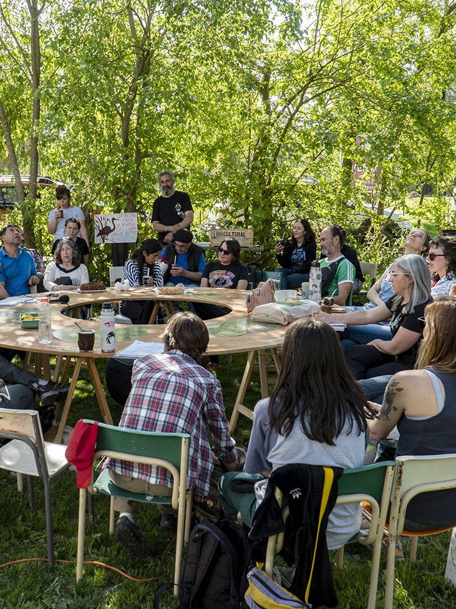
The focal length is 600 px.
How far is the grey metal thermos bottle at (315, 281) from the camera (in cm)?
515.2
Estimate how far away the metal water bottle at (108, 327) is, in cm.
367.6
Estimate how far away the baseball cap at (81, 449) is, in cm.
255.5
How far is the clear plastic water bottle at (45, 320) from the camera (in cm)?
400.4
